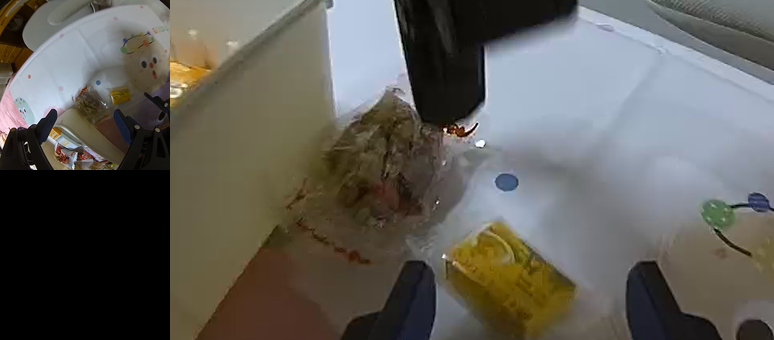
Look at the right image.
**Question:** The length of the yellow packet near x=508, y=283 is what? Use centimetres. Tell me briefly.
**Answer:** It's about 4.5 cm long.

